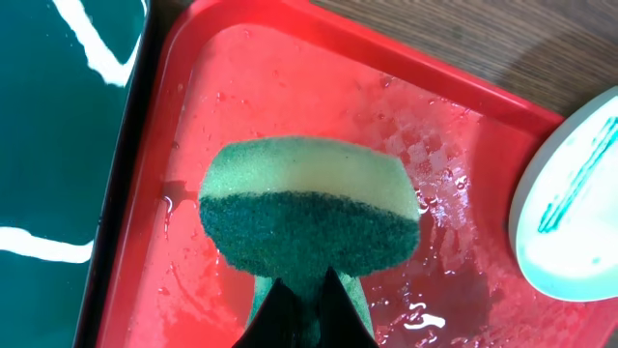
Let me know the depth of the sponge located at (309, 207). -> Looking through the camera, the sponge located at (309, 207) is about 75 millimetres away.
Which is the far one, the tray located at (262, 88) or the spot at (257, 257)? -> Between the tray located at (262, 88) and the spot at (257, 257), the greater distance from the camera belongs to the tray located at (262, 88).
Give me the range from the camera to the spot at (311, 83). -> Measured from the camera, the spot at (311, 83) is 181 millimetres away.
Which one is deeper in the image, the spot at (286, 101) or the spot at (595, 73)? -> From the camera's viewpoint, the farther of the spot at (595, 73) and the spot at (286, 101) is the spot at (595, 73).
What's the z-distance of the spot at (76, 20) from the camera? -> From where the picture was taken, the spot at (76, 20) is about 148 millimetres away.
Along the viewing direction, how far away is the spot at (84, 140)? -> From the lens, the spot at (84, 140) is about 163 millimetres away.
What is the depth value of the spot at (188, 247)? -> The photo places the spot at (188, 247) at a depth of 193 millimetres.
